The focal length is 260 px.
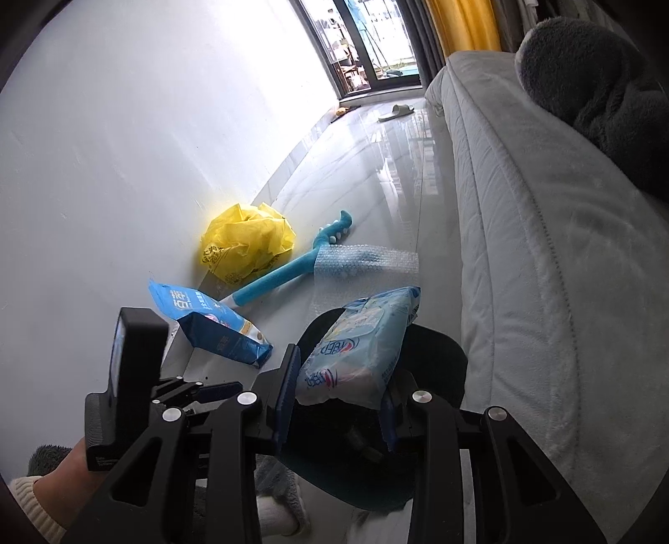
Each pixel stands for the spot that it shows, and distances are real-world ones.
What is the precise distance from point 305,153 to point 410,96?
3.231ft

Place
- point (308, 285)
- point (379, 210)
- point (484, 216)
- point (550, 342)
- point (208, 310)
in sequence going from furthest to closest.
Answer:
point (379, 210), point (308, 285), point (208, 310), point (484, 216), point (550, 342)

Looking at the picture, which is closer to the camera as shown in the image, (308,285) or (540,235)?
(540,235)

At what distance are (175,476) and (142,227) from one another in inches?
33.34

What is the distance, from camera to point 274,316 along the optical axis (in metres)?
0.759

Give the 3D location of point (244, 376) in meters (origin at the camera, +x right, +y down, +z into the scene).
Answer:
(-0.259, 0.270, 0.671)

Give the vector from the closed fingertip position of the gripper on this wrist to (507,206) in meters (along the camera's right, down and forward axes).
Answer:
(0.147, -0.101, 0.048)

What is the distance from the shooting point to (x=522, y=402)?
0.334 feet

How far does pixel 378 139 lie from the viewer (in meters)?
1.204

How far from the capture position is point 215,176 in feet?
2.867

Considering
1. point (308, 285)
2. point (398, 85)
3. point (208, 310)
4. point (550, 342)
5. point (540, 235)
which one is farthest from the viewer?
point (398, 85)

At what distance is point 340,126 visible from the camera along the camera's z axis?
1.530 metres

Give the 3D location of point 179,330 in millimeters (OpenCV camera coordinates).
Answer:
(-545, 171, 775)

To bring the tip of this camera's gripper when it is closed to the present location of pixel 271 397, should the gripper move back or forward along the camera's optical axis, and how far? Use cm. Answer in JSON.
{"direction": "back", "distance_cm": 4.9}

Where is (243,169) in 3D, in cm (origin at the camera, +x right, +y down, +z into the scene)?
(-39.9, -49.6, 100.6)

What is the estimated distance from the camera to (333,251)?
29.72 inches

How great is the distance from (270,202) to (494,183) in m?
1.102

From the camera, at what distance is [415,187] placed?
86.9cm

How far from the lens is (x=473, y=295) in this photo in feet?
0.755

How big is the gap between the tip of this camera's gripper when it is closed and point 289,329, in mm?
604

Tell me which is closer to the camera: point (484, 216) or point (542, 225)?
point (542, 225)

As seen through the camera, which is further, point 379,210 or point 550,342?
point 379,210

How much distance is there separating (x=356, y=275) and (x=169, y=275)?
617 millimetres

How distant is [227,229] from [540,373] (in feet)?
2.960

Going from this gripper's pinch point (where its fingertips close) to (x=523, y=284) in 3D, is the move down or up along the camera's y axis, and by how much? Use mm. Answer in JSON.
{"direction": "up", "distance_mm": 35}

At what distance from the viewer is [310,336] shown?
1.118ft

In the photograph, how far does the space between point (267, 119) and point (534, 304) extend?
1366 mm
